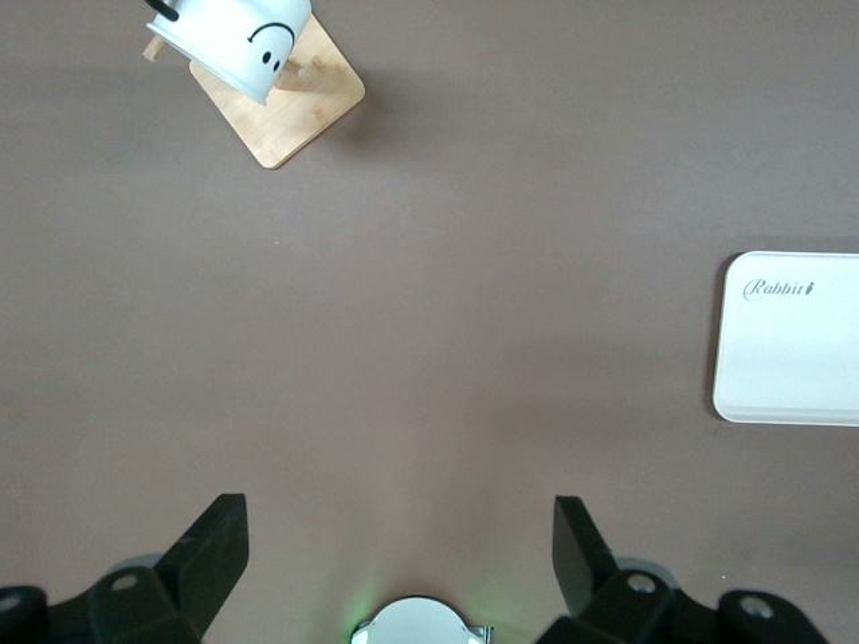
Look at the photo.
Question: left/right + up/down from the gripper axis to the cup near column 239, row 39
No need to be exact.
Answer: Left: 13 centimeters, then up: 25 centimeters

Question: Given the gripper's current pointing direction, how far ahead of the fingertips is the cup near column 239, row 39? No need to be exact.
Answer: Approx. 24 centimeters

